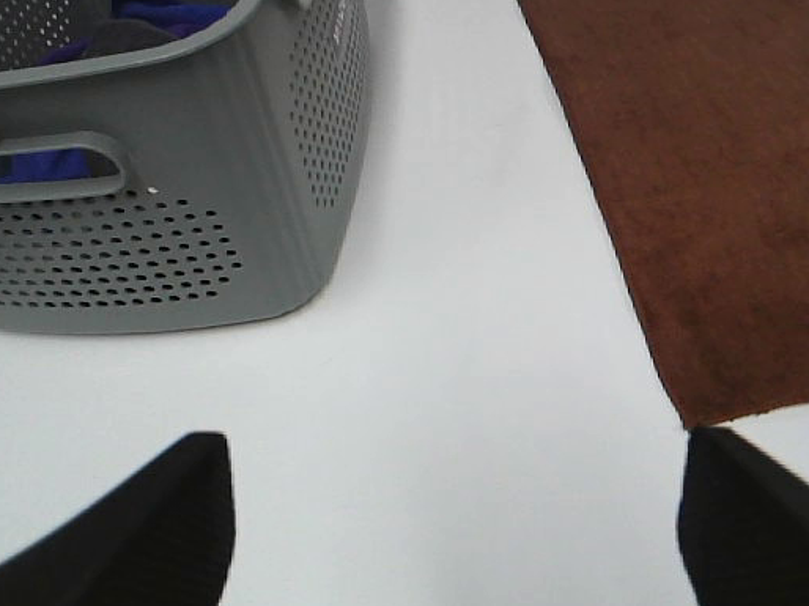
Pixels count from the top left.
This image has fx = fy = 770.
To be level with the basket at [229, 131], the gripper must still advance 25.5 centimeters.
